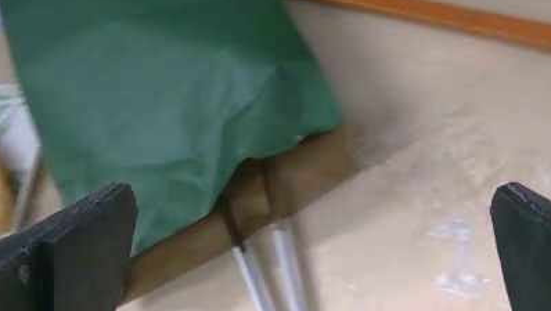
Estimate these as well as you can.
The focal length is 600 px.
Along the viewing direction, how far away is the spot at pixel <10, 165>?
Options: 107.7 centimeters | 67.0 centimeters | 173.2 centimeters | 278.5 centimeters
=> 67.0 centimeters
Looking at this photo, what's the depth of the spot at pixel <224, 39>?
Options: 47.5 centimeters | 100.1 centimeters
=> 47.5 centimeters
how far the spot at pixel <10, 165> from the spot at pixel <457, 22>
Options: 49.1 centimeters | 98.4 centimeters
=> 49.1 centimeters
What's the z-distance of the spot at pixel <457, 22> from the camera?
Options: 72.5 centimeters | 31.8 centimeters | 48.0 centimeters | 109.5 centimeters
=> 48.0 centimeters
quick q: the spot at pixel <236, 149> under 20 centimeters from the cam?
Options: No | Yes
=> No
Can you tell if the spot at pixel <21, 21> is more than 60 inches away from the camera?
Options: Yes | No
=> No
